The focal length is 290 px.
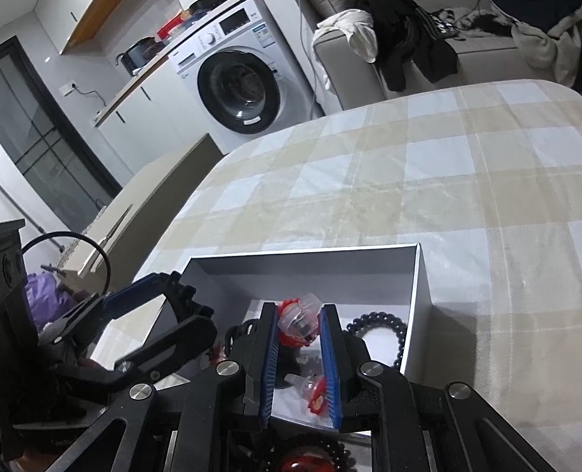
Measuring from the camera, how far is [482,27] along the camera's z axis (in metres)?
0.717

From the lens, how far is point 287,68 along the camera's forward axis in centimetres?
115.8

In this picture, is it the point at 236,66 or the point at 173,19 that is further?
the point at 173,19

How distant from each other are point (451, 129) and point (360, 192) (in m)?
0.147

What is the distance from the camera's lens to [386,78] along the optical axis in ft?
2.850

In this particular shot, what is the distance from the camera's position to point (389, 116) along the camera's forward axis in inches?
15.26

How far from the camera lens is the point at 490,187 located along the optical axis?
8.34 inches

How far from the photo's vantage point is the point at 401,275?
0.158 metres

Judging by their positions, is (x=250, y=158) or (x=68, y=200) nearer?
(x=250, y=158)

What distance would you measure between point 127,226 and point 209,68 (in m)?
1.100

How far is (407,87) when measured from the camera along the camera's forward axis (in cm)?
85.9

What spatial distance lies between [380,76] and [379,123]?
0.677m

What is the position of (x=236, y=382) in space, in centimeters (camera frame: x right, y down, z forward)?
(-1.6, 4.2, 7.4)

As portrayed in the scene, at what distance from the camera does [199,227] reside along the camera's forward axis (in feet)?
1.380

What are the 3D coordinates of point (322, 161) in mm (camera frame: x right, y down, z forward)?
(43, -102, 381)

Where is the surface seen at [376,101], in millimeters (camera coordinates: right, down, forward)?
(318, -508, 968)

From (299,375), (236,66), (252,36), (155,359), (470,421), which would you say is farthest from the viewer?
(236,66)

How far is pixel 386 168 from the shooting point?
0.995 ft

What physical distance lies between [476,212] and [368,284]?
12.0 centimetres

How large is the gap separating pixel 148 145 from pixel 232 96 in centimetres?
92.5

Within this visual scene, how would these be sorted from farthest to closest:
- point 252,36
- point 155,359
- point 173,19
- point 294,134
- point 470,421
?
point 173,19, point 252,36, point 294,134, point 155,359, point 470,421

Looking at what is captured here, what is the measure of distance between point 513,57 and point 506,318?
1017 millimetres

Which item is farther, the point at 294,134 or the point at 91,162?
the point at 91,162
